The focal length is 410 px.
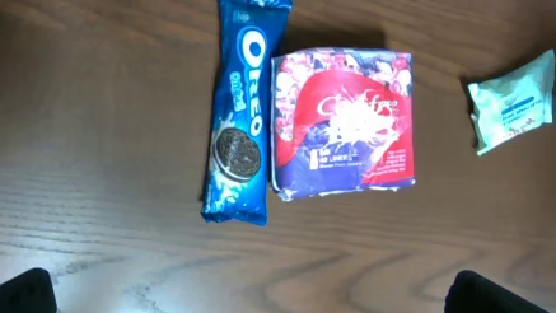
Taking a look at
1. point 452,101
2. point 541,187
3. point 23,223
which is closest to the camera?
point 23,223

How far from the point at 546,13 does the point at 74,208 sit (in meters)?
0.556

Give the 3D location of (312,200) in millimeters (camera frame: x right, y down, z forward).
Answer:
(33, 43, 409)

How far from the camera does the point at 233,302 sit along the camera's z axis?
0.388m

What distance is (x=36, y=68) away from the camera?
0.980 ft

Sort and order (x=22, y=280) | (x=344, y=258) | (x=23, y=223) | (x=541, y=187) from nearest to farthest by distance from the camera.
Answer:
(x=22, y=280) < (x=23, y=223) < (x=344, y=258) < (x=541, y=187)

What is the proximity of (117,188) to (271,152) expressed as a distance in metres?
0.131

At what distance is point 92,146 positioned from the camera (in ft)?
1.056

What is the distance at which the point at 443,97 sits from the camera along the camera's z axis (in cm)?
45.9

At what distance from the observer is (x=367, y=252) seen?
443 mm

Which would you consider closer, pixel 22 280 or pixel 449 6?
pixel 22 280

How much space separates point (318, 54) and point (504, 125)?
0.849 feet

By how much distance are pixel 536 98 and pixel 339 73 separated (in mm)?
262

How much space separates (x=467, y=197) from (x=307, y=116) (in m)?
0.260

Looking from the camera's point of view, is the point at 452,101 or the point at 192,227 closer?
the point at 192,227

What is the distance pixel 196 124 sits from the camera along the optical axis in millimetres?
354

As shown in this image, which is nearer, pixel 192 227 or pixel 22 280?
pixel 22 280

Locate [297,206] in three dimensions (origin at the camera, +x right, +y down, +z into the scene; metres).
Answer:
(0.018, 0.048, 0.403)

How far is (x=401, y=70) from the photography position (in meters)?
0.364

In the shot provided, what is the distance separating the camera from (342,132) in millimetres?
343

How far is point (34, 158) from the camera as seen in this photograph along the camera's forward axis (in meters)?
0.306

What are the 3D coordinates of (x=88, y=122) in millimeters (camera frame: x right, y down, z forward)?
(-152, -27, 319)

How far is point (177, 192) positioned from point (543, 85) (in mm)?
412
